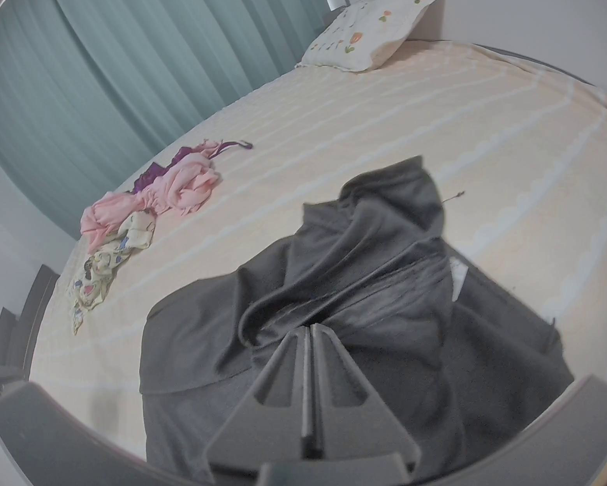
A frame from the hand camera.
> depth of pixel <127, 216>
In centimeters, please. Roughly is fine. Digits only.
35
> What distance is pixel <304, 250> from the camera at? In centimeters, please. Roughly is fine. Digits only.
13
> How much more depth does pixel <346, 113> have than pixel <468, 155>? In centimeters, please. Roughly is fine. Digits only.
15
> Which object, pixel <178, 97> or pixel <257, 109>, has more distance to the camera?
pixel <178, 97>
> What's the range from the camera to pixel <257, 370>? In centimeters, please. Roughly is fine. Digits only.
11
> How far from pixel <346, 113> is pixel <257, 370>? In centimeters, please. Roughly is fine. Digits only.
38
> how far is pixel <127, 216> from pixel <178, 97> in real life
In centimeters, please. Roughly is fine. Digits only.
127
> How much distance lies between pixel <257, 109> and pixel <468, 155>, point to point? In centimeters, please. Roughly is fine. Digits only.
62
